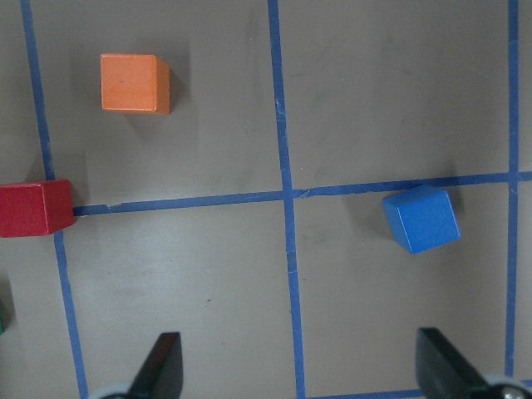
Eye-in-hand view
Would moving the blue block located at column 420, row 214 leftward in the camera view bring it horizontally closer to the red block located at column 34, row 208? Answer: yes
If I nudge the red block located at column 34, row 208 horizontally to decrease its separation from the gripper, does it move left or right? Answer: right
